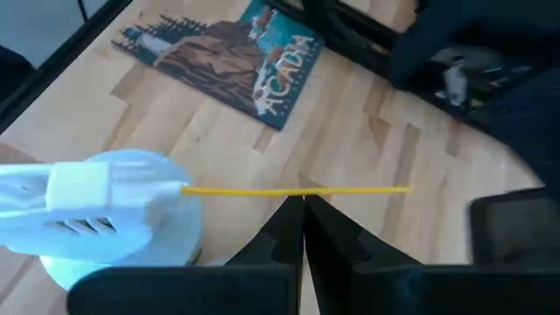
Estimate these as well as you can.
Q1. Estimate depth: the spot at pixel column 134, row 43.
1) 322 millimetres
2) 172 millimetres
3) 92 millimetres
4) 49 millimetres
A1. 1

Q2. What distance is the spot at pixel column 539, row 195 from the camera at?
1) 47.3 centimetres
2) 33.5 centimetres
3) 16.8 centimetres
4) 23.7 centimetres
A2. 3

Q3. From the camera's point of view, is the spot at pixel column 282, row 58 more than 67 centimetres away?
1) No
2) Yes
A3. 1

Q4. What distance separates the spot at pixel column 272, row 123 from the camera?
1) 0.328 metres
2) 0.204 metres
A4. 1

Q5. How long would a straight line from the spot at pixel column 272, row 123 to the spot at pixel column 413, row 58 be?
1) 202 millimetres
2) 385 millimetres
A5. 1

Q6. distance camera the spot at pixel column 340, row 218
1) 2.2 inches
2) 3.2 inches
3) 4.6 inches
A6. 2

